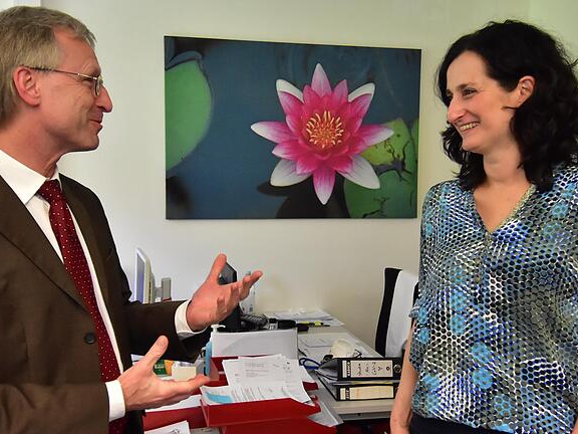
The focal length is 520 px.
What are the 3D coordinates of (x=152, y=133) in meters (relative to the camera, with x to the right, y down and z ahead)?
(-0.77, -0.47, 2.88)

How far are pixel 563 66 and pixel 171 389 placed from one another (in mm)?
1158

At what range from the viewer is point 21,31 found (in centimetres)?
106

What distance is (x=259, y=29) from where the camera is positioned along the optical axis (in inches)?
118

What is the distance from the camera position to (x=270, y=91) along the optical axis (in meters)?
3.01

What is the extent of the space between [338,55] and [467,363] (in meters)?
2.31

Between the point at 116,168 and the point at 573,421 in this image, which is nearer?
the point at 573,421

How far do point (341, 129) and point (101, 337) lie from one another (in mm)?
2307

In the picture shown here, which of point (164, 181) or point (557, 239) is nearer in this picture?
point (557, 239)

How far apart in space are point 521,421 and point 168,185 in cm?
222

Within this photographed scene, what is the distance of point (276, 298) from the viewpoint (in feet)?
10.3

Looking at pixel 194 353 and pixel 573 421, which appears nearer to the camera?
pixel 573 421

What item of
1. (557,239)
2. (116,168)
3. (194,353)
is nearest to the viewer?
(557,239)

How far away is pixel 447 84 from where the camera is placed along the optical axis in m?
1.43

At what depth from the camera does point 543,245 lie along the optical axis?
1154 millimetres

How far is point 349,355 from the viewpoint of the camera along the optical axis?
7.40 ft

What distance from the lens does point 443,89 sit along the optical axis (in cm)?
148

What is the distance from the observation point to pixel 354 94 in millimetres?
3138

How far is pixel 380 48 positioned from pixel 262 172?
1043mm

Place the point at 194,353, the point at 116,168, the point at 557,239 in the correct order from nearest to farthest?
1. the point at 557,239
2. the point at 194,353
3. the point at 116,168

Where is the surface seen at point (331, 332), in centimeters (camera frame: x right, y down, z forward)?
(23, 63, 286)

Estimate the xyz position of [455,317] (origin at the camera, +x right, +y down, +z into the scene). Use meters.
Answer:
(0.38, 0.23, 1.23)

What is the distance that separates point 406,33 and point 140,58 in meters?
1.61
